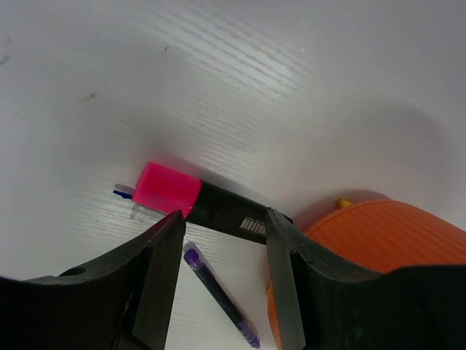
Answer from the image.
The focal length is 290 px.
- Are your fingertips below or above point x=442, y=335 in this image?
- Above.
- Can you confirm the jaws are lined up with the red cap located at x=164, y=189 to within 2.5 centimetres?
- No
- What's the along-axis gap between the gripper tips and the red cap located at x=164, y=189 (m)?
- 0.019 metres.
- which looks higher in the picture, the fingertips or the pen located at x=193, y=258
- The fingertips.
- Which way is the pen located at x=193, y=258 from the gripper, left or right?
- Left.
